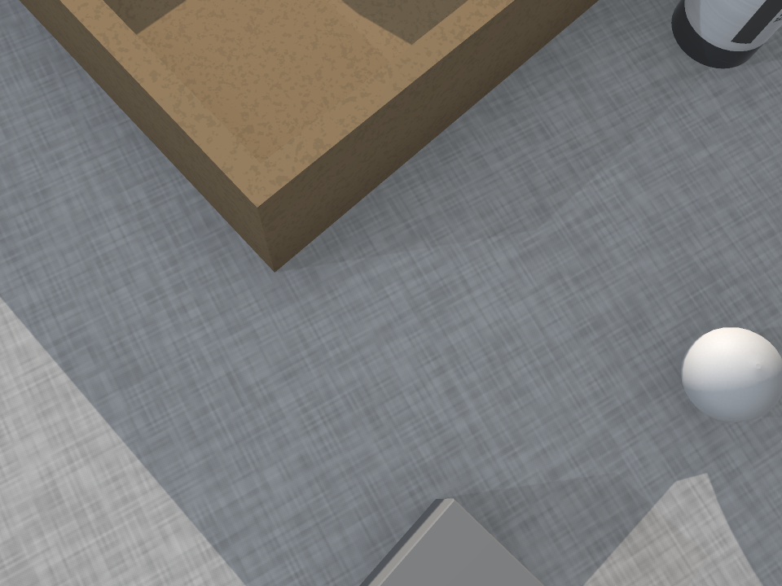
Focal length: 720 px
[INFO] the spot at pixel (445, 245) camera distance: 13.1 inches
[INFO] the ball near (732, 374) z-depth: 11.3 inches
[INFO] depth order the spot at pixel (323, 39) vs the spot at pixel (149, 111) - farther: the spot at pixel (323, 39)
[INFO] d(the spot at pixel (445, 245), the ball near (732, 374)): 5.2 inches
